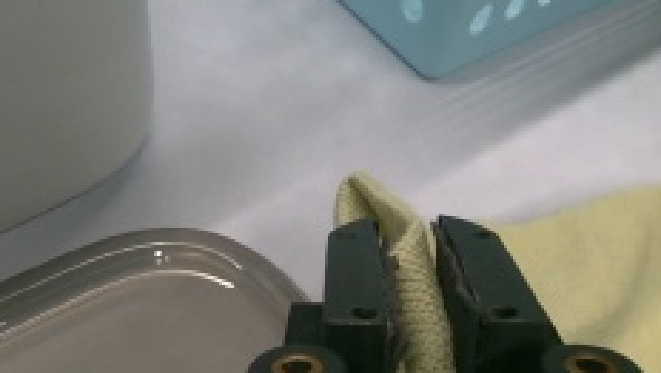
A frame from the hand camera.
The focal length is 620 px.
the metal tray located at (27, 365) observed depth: 12.6 cm
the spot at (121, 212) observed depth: 15.4 cm
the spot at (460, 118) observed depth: 18.8 cm
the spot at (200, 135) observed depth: 17.2 cm
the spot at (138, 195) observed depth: 15.8 cm
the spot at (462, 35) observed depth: 18.3 cm
